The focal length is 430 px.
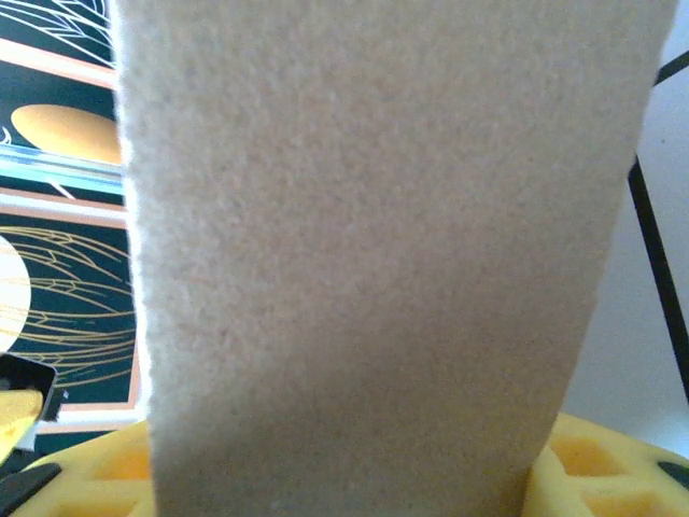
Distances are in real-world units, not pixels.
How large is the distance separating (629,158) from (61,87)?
0.72m

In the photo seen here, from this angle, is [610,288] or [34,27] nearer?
[610,288]

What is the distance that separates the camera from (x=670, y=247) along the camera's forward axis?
0.10m

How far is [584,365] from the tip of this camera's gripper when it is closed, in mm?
72

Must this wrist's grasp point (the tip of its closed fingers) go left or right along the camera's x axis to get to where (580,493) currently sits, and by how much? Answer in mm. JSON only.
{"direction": "right", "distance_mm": 29}

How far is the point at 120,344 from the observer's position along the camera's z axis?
0.72 metres

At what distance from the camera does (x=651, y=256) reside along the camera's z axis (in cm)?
10.8

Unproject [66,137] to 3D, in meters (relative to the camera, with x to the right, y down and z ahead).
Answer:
(-0.455, -0.205, 0.689)

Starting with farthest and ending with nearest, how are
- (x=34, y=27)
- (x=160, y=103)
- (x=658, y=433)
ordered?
(x=34, y=27), (x=658, y=433), (x=160, y=103)

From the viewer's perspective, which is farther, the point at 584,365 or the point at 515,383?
the point at 584,365

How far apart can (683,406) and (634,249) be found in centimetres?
4.0

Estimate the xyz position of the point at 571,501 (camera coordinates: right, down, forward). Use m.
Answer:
(0.029, 0.030, 0.054)

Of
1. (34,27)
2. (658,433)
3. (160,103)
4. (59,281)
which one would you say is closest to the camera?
(160,103)

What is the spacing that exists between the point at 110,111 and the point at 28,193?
0.787 ft

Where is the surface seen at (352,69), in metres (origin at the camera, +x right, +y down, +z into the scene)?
(0.001, -0.020, 0.043)

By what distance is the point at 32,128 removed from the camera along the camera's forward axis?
66.5 cm

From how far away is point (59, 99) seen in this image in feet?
1.99

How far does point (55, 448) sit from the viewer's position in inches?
25.22

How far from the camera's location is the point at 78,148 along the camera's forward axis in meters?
0.72

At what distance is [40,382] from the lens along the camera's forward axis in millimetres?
301

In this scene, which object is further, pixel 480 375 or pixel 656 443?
pixel 656 443

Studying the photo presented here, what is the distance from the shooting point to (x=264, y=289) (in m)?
0.05

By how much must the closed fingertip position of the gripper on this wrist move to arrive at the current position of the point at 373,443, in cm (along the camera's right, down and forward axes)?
(0.2, -1.1, -3.7)

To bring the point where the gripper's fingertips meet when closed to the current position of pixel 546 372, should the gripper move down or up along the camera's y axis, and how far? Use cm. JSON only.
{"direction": "up", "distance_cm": 1.9}

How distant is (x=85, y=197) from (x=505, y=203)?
0.88m
